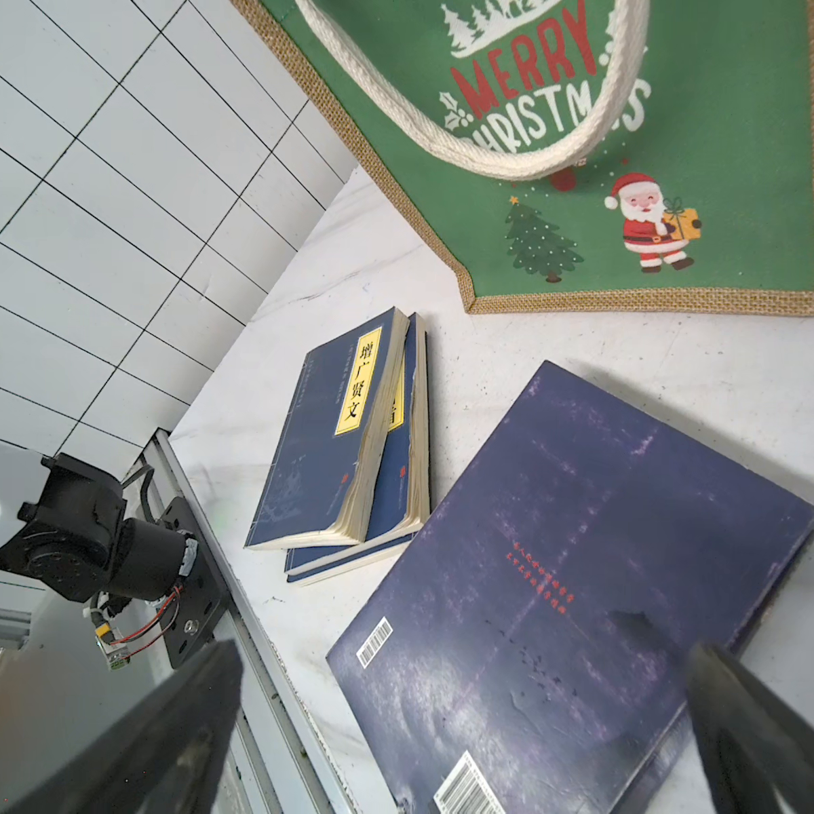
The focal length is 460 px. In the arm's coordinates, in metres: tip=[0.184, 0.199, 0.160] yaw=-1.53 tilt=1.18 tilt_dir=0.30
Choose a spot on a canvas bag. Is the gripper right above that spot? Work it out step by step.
Canvas bag: pixel (745, 114)
Where the gripper would land: (631, 717)
Gap right in the image ≈ 0.108 m
Gap up in the image ≈ 0.179 m
Image right, in the arm's axes = (cos(yaw), sin(yaw)) = (cos(-1.53), sin(-1.53)) = (0.041, -0.999)
Image up, in the arm's axes = (-sin(yaw), cos(yaw)) = (0.999, 0.041)
Move = gap right × image right + gap up × image up = 0.108 × (0.041, -0.999) + 0.179 × (0.999, 0.041) = (0.183, -0.101) m
New position = tip + move = (0.184, 0.199) + (0.183, -0.101) = (0.367, 0.098) m
Length of the move = √(0.183² + (-0.101)²) = 0.209 m
Lined up (within 0.02 m)? 0.209 ≥ 0.02, so no
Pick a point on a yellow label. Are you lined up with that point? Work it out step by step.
Yellow label: pixel (369, 343)
Where the gripper would land: (631, 717)
Gap right in the image ≈ -0.164 m
Gap up in the image ≈ 0.259 m
Image right, in the arm's axes = (cos(yaw), sin(yaw)) = (cos(-1.53), sin(-1.53)) = (0.041, -0.999)
Image up, in the arm's axes = (-sin(yaw), cos(yaw)) = (0.999, 0.041)
Move = gap right × image right + gap up × image up = -0.164 × (0.041, -0.999) + 0.259 × (0.999, 0.041) = (0.252, 0.174) m
New position = tip + move = (0.184, 0.199) + (0.252, 0.174) = (0.436, 0.373) m
Length of the move = √(0.252² + 0.174²) = 0.306 m
Lined up (within 0.02 m)? 0.306 ≥ 0.02, so no
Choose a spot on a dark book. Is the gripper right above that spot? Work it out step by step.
Dark book: pixel (315, 504)
Where the gripper would land: (631, 717)
Gap right in the image ≈ -0.194 m
Gap up in the image ≈ 0.127 m
Image right, in the arm's axes = (cos(yaw), sin(yaw)) = (cos(-1.53), sin(-1.53)) = (0.041, -0.999)
Image up, in the arm's axes = (-sin(yaw), cos(yaw)) = (0.999, 0.041)
Move = gap right × image right + gap up × image up = -0.194 × (0.041, -0.999) + 0.127 × (0.999, 0.041) = (0.119, 0.199) m
New position = tip + move = (0.184, 0.199) + (0.119, 0.199) = (0.303, 0.398) m
Length of the move = √(0.119² + 0.199²) = 0.232 m
Lined up (within 0.02 m)? 0.232 ≥ 0.02, so no
